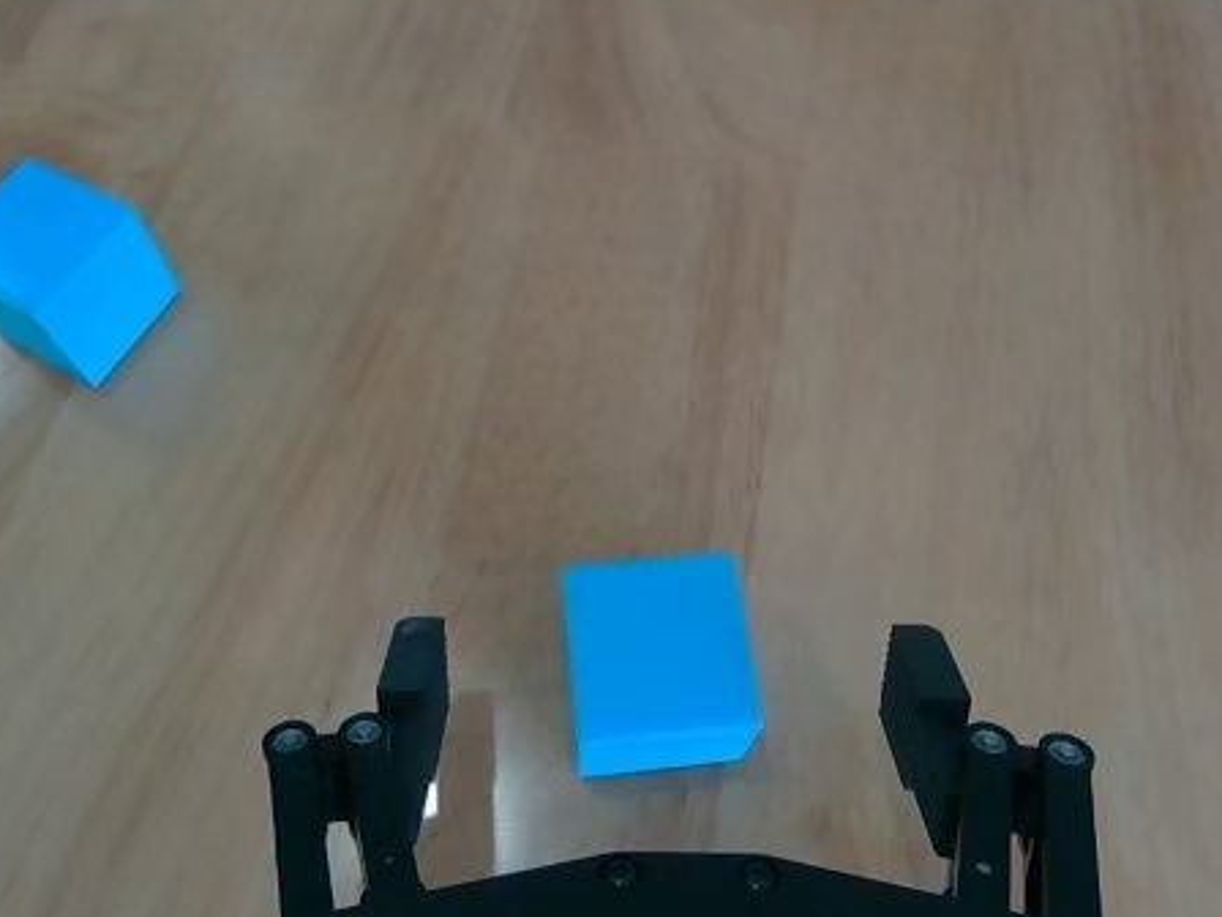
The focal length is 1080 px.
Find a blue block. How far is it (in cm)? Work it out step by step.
Location: (661, 664)
Opposite edges: (653, 560), (673, 764)
Size in pixels = √((673 − 653)² + (764 − 560)²) = 205 px
Real size ≈ 3.4 cm
Distance = focal length × real size ÷ size in pixels = 1080 × 3.4 ÷ 205 = 17.9 cm
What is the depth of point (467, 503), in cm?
22.2
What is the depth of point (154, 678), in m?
0.204
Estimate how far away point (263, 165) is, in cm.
26.7
